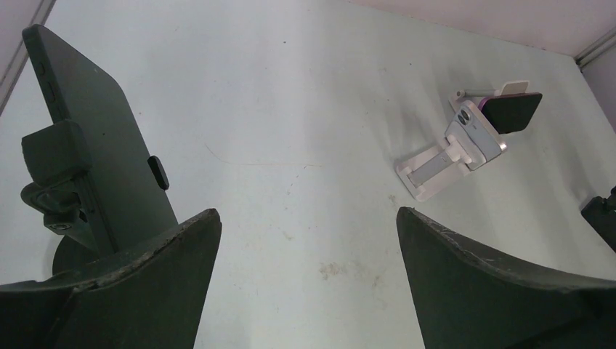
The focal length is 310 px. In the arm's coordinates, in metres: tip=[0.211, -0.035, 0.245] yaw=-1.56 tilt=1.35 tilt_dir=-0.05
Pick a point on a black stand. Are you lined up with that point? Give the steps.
Black stand: pixel (54, 175)
Going straight down, the gripper lands at: (254, 282)
Error right in the picture ≈ -0.110 m
Error up in the picture ≈ 0.009 m
Picture right, in the arm's axes = (cos(yaw), sin(yaw)) = (cos(-1.56), sin(-1.56)) = (0.011, -1.000)
Picture up, in the arm's axes = (-sin(yaw), cos(yaw)) = (1.000, 0.011)
Move = error right · picture right + error up · picture up = -0.110 · (0.011, -1.000) + 0.009 · (1.000, 0.011) = (0.008, 0.110) m
Goal = tip + move = (0.211, -0.035) + (0.008, 0.110) = (0.219, 0.075) m
Distance to move = √(0.008² + 0.110²) = 0.110 m
Lined up (within 0.02 m)? 0.110 ≥ 0.02, so no
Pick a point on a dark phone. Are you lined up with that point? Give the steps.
Dark phone: pixel (94, 139)
Going straight down, the gripper lands at: (254, 282)
Error right in the picture ≈ -0.106 m
Error up in the picture ≈ 0.036 m
Picture right, in the arm's axes = (cos(yaw), sin(yaw)) = (cos(-1.56), sin(-1.56)) = (0.011, -1.000)
Picture up, in the arm's axes = (-sin(yaw), cos(yaw)) = (1.000, 0.011)
Move = error right · picture right + error up · picture up = -0.106 · (0.011, -1.000) + 0.036 · (1.000, 0.011) = (0.035, 0.106) m
Goal = tip + move = (0.211, -0.035) + (0.035, 0.106) = (0.246, 0.071) m
Distance to move = √(0.035² + 0.106²) = 0.112 m
Lined up (within 0.02 m)? 0.112 ≥ 0.02, so no
